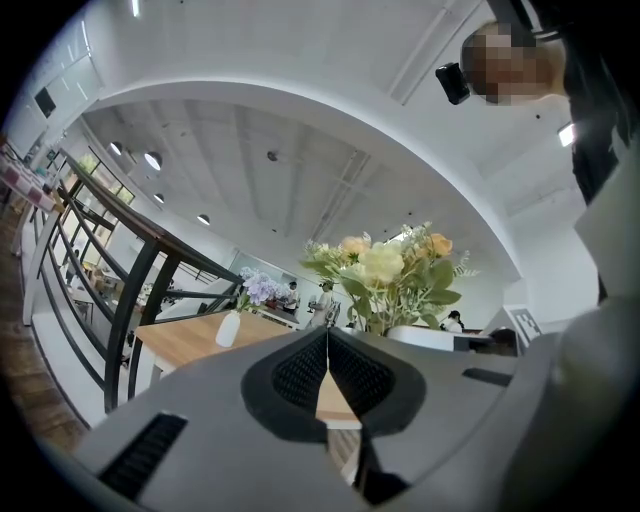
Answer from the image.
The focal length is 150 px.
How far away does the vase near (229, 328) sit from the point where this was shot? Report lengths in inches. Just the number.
16.8
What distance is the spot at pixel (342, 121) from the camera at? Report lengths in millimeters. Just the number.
848
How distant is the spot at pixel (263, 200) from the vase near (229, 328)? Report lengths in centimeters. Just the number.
471.4
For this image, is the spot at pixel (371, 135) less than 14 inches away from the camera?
No
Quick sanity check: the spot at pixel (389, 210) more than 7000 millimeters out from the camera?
No
